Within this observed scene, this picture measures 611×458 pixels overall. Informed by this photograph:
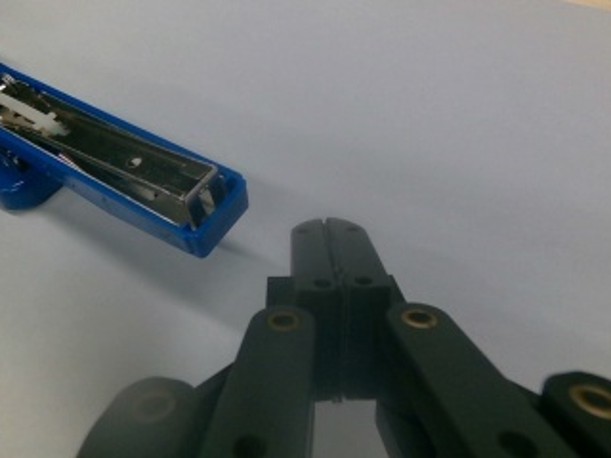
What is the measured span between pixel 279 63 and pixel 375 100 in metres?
0.051

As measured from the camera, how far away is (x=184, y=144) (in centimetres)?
16.9

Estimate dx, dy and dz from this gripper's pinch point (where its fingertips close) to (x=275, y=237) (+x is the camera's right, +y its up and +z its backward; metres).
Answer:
(-0.014, 0.006, -0.031)

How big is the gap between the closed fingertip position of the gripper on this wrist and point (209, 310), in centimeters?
4.1

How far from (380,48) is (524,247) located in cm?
12.0

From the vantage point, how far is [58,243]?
142 mm

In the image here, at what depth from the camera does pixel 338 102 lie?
184mm

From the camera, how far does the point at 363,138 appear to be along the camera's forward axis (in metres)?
0.171

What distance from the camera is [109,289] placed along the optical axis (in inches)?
5.20

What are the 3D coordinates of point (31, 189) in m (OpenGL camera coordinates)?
(-0.099, 0.014, -0.145)

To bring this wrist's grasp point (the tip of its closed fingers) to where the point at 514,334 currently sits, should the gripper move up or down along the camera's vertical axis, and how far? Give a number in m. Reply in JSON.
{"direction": "down", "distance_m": 0.023}

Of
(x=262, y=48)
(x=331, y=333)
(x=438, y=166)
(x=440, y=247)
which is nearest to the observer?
(x=331, y=333)

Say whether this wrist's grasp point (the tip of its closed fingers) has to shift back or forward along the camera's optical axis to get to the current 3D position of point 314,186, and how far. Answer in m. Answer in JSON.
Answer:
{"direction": "forward", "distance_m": 0.044}

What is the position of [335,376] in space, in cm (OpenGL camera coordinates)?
(0.6, -2.8, -7.9)

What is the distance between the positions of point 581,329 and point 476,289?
0.031 m

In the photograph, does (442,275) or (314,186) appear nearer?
(442,275)

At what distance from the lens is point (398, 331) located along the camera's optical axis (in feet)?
0.223

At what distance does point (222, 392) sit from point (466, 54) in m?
0.203

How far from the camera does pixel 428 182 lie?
15.8 centimetres

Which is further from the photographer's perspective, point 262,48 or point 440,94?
point 262,48

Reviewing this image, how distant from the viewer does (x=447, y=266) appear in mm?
138

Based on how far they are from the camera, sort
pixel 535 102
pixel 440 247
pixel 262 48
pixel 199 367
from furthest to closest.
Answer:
1. pixel 262 48
2. pixel 535 102
3. pixel 440 247
4. pixel 199 367

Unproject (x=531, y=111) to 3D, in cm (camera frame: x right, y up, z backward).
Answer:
(9.6, 5.0, -18.1)

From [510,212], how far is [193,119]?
13.1 cm

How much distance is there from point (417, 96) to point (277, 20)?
90 millimetres

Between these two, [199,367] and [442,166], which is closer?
[199,367]

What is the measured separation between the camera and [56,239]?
14.3cm
